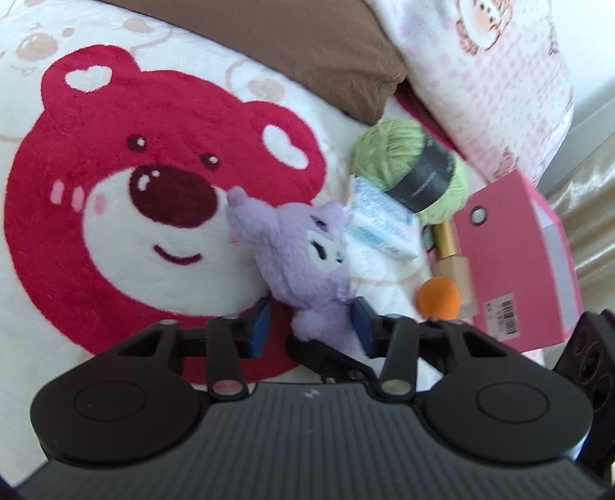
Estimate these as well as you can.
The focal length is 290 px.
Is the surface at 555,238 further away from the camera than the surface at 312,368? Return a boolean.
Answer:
true
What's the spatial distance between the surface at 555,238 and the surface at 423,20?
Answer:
458 millimeters
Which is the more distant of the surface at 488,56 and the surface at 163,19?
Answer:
the surface at 488,56
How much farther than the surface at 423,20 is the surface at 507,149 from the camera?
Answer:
199 millimeters
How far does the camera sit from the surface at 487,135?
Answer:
384 millimeters
